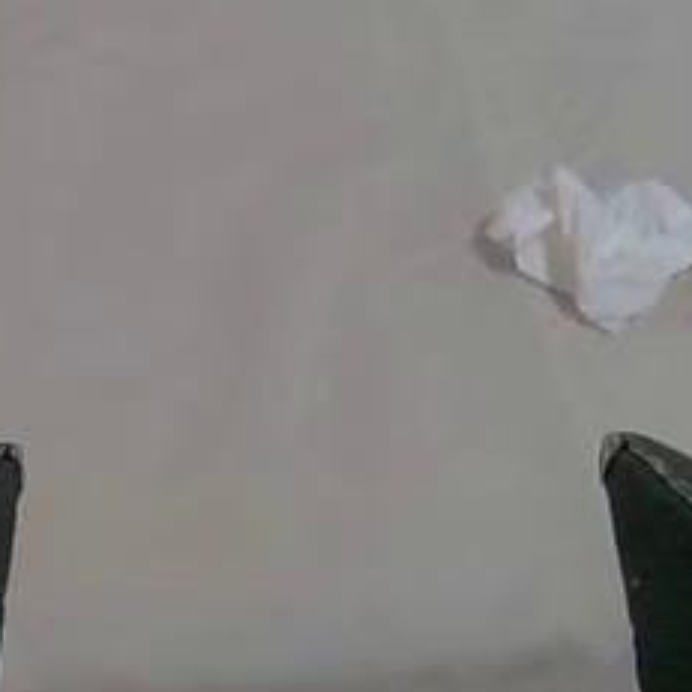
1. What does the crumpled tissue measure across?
approximately 0.06 m
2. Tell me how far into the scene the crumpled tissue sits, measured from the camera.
approximately 0.38 m
